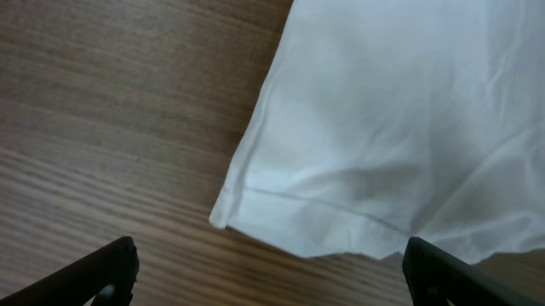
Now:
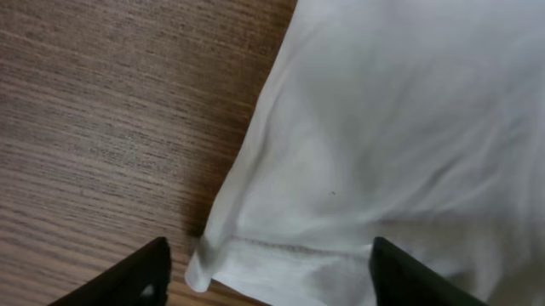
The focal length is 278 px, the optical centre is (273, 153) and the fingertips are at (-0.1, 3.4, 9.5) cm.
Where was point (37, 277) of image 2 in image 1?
[93, 231]
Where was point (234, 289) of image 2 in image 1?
[243, 233]
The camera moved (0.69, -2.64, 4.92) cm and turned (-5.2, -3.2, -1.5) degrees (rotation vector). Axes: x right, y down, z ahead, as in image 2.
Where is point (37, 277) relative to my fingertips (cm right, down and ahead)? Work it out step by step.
In image 1: (93, 231)
Lens distortion: small
Without the rotation = (93, 231) rotated by (5.2, 3.2, 1.5) degrees = (116, 198)
Parallax in x = 116 - 37 = 79 px
Pixels from centre = 116 - 273 = -157 px
Depth = (focal length × move right - pixels from centre × move ahead) / parallax = (278 × 0.69 - (-157) × 4.92) / 79 = (191.82 - (-772.44)) / 79 = 964.26 / 79 = 12.2 cm
Right of the camera ≈ -10.5 cm
Down from the camera ≈ 5.5 cm
From the fingertips = (right, down, depth) - fingertips = (-10.5, 5.5, 12.2) - (-0.1, 3.4, 9.5) = (-10.4, 2.1, 2.7) cm
Between the fingers? no
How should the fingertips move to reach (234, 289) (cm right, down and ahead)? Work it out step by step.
In image 1: (243, 233)
Lens distortion: small
Without the rotation = (243, 233) rotated by (5.2, 3.2, 1.5) degrees = (257, 205)
Parallax in y = 205 - 289 = -84 px
Pixels from centre = 205 - 153 = 52 px
Depth = (focal length × move down - pixels from centre × move ahead) / parallax = (278 × (-2.64) - 52 × 4.92) / (-84) = (-733.92 - 255.84) / (-84) = -989.76 / (-84) = 11.8 cm
Right of the camera = (x - centre x) × depth / focal length = (234 - 273) × 11.8 / 278 = -1.7 cm
Down from the camera = (y - centre y) × depth / focal length = (289 - 153) × 11.8 / 278 = 5.8 cm
From the fingertips = (right, down, depth) - fingertips = (-1.7, 5.8, 11.8) - (-0.1, 3.4, 9.5) = (-1.6, 2.4, 2.3) cm
Between the fingers? no
